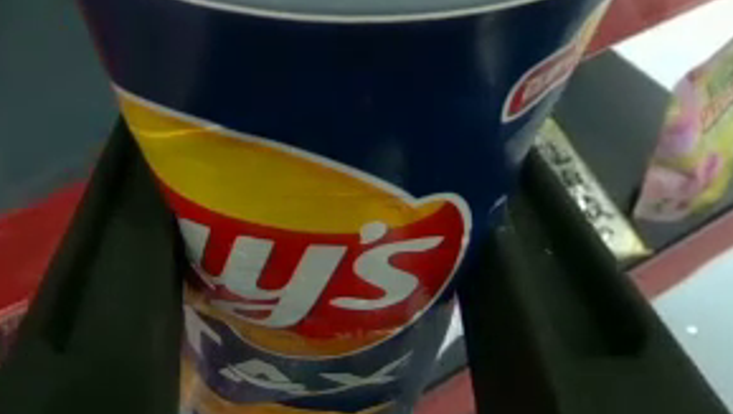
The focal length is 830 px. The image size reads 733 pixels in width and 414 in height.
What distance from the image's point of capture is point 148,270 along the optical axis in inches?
3.32

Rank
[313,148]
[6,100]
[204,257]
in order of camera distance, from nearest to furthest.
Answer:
[313,148] → [204,257] → [6,100]

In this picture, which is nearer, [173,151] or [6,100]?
[173,151]

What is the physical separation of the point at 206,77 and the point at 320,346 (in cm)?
4.6

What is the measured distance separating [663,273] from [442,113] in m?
0.845

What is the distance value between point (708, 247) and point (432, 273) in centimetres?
87.4

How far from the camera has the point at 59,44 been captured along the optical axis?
35.8 cm

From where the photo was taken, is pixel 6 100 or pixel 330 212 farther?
pixel 6 100

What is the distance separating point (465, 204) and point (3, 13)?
354mm

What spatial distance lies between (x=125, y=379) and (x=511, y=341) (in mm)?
40

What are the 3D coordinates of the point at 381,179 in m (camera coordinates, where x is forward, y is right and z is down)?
(0.075, 0.001, -0.003)

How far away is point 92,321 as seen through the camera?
0.257 ft

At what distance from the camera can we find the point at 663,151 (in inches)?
31.73

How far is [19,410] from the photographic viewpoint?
70 mm

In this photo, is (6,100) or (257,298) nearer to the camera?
(257,298)

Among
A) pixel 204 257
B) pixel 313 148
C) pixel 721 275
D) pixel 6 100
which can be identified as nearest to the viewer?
pixel 313 148

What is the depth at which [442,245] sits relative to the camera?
8.9 cm

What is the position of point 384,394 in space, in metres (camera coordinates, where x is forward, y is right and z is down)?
(0.118, 0.002, 0.026)

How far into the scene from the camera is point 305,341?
10.0 cm

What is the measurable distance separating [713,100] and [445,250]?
0.770 m

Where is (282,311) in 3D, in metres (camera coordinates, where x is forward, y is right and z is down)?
(0.095, -0.010, 0.012)

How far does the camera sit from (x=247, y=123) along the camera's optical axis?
0.227 ft

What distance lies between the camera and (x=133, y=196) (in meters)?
0.092
